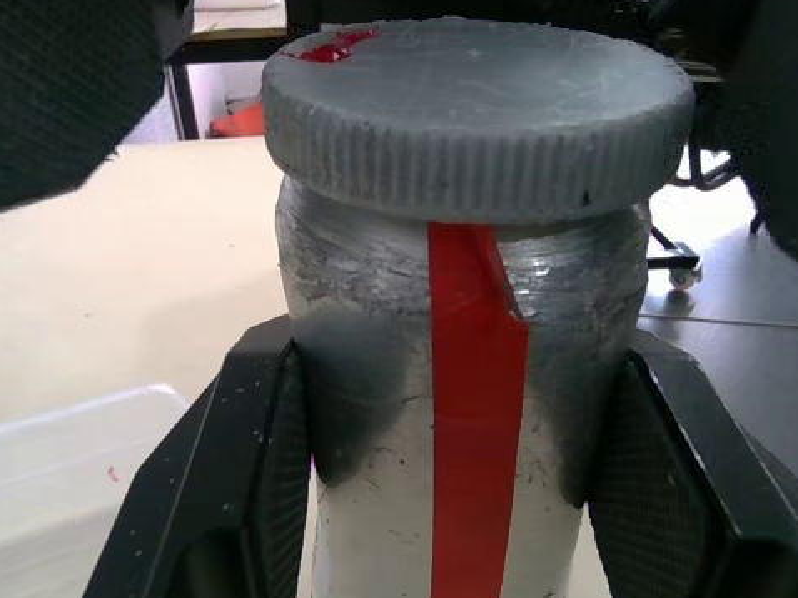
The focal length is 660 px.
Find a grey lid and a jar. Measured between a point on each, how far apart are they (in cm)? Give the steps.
Grey lid: at (478, 114), depth: about 6.0 cm
Jar: at (463, 441), depth: about 7.1 cm
Difference across the image: about 3.3 cm
Depth difference = 7.1 - 6.0 = 1.1 cm
Distance = sqrt(difference across the image^2 + depth difference^2) = sqrt(3.3^2 + 1.1^2) = 3.5 cm
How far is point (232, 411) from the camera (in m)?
0.071
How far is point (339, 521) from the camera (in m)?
0.087
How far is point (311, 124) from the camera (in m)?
0.063
